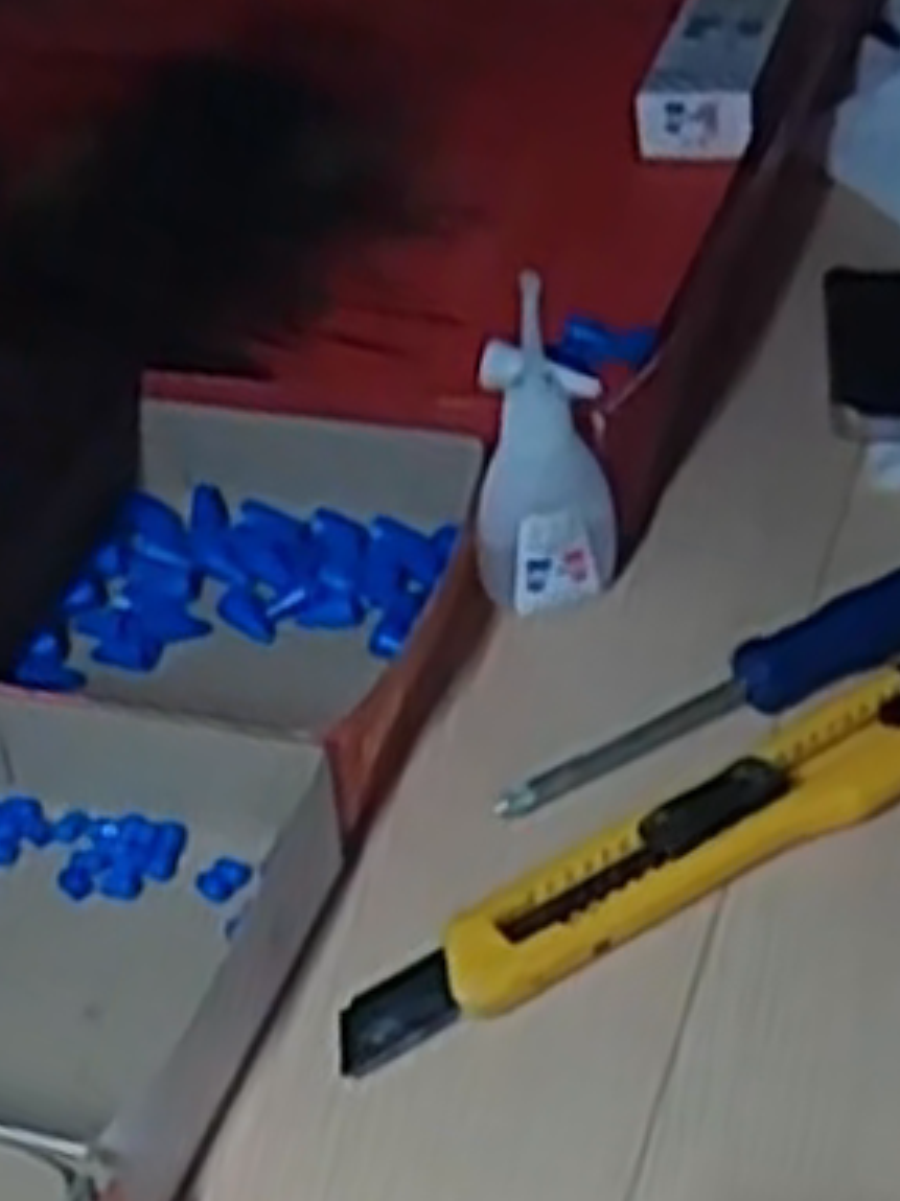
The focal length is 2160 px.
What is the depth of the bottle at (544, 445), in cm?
53.0
